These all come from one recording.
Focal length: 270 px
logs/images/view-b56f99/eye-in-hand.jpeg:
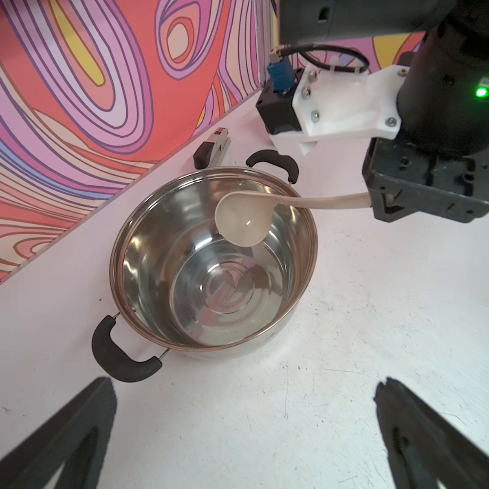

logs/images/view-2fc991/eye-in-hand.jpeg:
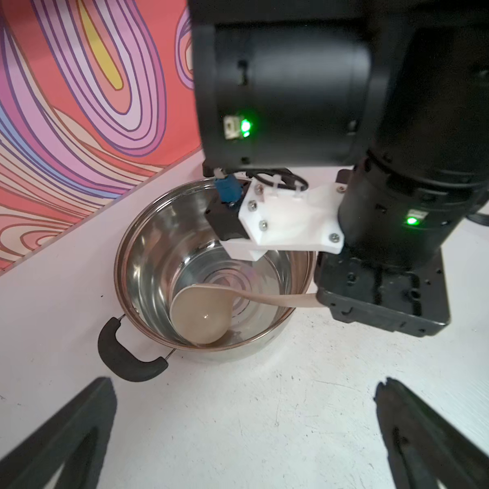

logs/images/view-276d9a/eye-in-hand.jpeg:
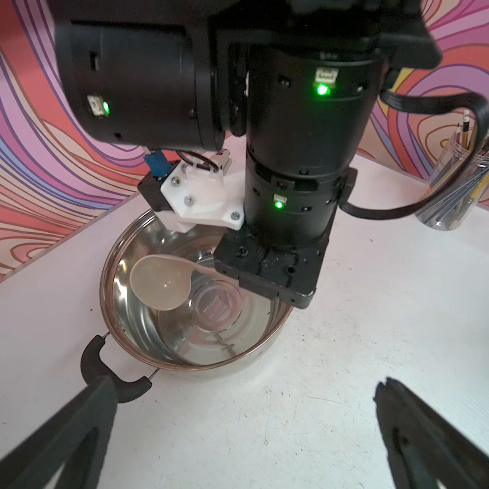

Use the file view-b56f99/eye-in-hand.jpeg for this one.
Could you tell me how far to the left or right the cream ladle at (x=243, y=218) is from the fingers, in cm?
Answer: left: 0.4
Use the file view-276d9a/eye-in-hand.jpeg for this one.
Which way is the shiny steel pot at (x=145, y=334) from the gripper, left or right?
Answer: left
